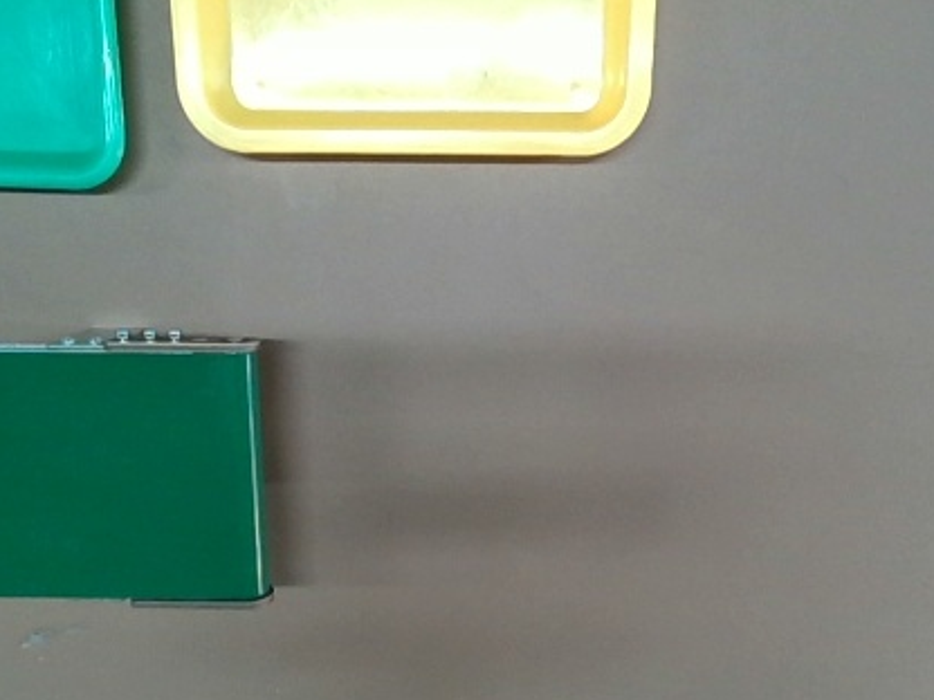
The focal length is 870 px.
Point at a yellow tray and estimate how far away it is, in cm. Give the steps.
Pixel: (353, 21)
Endpoints: (174, 22), (652, 22)
Apparent size = 652 − 174 = 478 px
Actual size ≈ 26.5 cm
Depth = focal length × actual size / apparent size = 870 × 26.5 / 478 = 48.2 cm
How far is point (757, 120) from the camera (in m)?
0.514
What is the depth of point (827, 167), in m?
0.522
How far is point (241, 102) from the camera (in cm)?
50.6
